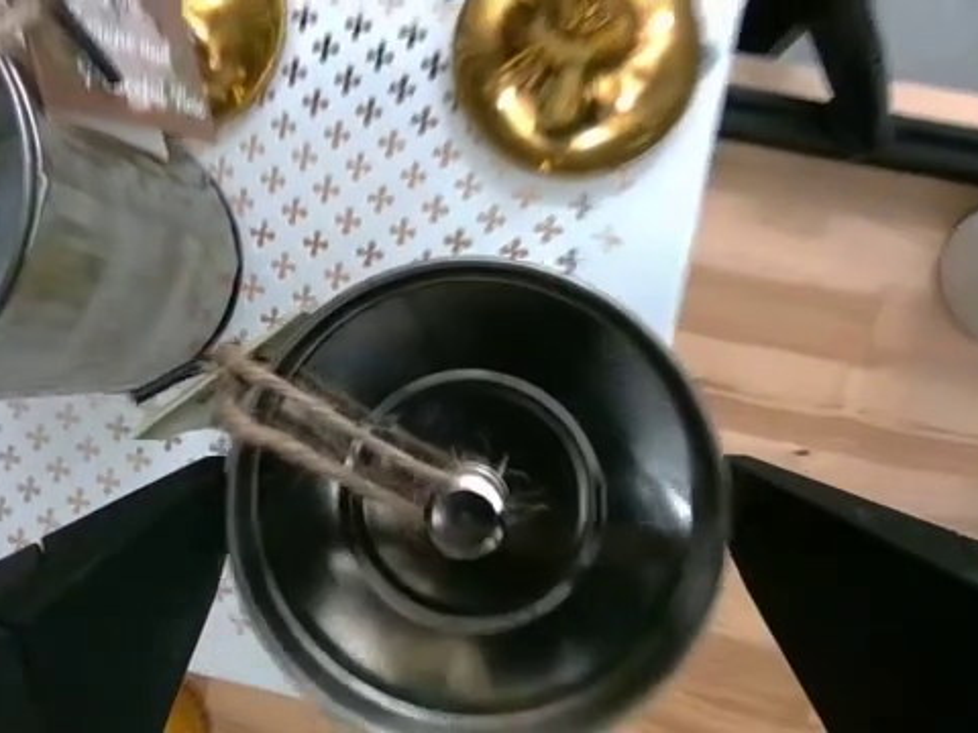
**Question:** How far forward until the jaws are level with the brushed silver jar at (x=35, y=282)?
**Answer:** 1.2 centimeters.

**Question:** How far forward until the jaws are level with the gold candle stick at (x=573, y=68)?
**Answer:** 9.2 centimeters.

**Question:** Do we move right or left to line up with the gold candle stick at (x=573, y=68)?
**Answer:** Right.

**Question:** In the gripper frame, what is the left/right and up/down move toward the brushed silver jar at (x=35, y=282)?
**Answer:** 7.6 centimeters to the left, 3.1 centimeters up.

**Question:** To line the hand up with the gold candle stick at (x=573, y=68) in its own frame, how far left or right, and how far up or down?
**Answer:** 2.7 centimeters to the right, 6.9 centimeters up.

